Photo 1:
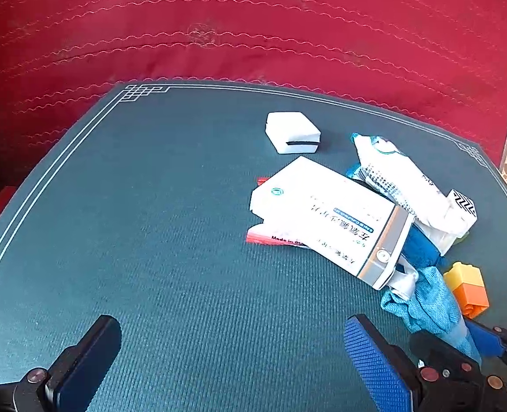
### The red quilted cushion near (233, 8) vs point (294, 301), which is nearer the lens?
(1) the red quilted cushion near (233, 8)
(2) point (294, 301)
(2) point (294, 301)

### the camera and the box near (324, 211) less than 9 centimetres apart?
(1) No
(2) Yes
(1) No

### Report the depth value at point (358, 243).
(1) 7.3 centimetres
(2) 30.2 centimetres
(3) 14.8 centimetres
(3) 14.8 centimetres

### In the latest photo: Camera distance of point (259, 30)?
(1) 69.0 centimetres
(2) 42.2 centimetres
(2) 42.2 centimetres

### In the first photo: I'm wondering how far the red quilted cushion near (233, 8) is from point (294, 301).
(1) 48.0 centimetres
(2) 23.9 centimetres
(1) 48.0 centimetres

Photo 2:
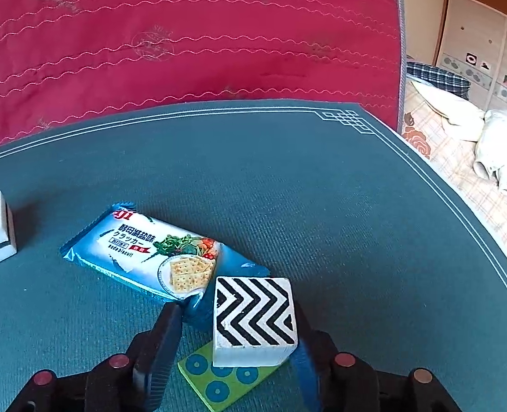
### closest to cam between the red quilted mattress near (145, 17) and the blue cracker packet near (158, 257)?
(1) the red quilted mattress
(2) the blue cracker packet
(2) the blue cracker packet

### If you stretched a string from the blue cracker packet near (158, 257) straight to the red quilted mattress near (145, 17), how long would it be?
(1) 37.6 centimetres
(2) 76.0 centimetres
(1) 37.6 centimetres

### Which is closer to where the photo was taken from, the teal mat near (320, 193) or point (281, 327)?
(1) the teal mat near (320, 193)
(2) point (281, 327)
(2) point (281, 327)

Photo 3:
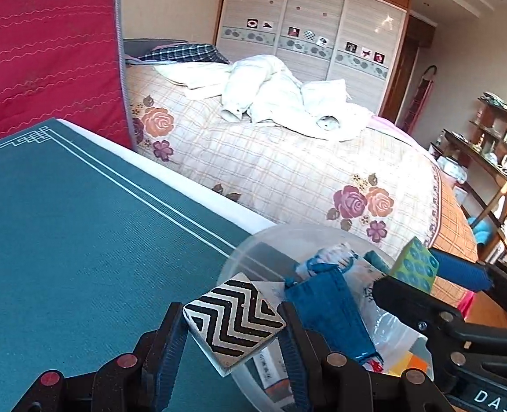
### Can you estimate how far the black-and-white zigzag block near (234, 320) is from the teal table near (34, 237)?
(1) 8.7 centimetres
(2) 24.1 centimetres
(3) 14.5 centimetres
(2) 24.1 centimetres

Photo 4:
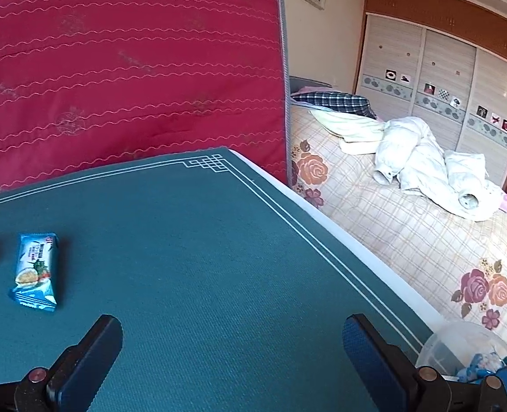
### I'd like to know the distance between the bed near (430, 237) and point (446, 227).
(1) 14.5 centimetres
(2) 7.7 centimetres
(2) 7.7 centimetres

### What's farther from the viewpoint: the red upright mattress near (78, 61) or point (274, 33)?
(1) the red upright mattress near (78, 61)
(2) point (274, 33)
(2) point (274, 33)

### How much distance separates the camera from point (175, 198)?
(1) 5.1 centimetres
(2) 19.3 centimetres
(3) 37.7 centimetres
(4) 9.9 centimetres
(3) 37.7 centimetres

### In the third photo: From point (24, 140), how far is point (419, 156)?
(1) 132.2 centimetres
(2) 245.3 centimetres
(1) 132.2 centimetres

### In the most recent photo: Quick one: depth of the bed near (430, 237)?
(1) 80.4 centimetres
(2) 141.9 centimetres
(1) 80.4 centimetres

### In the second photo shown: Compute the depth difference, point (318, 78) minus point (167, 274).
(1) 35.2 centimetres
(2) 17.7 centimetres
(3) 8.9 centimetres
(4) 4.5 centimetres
(1) 35.2 centimetres

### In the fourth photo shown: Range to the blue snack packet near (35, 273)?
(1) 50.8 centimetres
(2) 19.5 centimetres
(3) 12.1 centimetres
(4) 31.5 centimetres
(2) 19.5 centimetres

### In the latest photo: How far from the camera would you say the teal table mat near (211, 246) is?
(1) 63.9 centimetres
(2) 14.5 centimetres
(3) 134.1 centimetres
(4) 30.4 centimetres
(4) 30.4 centimetres

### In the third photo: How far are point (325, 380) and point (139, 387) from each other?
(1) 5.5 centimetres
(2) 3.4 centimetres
(1) 5.5 centimetres

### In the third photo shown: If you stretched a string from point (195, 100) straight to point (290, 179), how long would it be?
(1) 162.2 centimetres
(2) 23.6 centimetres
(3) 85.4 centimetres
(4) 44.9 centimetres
(4) 44.9 centimetres

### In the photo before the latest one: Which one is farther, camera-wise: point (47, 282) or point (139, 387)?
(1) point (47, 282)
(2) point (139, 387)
(1) point (47, 282)

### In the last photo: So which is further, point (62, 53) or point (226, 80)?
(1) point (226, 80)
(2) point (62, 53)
(1) point (226, 80)

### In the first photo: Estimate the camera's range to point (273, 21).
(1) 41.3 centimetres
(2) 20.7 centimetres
(1) 41.3 centimetres

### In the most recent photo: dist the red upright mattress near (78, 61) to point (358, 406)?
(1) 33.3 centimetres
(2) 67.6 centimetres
(2) 67.6 centimetres

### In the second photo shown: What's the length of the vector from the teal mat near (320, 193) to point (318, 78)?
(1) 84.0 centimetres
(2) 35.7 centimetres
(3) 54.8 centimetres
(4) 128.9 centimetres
(2) 35.7 centimetres

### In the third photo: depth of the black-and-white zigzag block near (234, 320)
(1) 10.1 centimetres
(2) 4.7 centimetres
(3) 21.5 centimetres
(1) 10.1 centimetres

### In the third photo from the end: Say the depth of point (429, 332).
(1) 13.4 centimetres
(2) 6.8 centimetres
(1) 13.4 centimetres

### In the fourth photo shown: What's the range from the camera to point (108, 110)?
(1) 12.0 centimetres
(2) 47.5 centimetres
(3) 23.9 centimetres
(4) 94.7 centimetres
(2) 47.5 centimetres

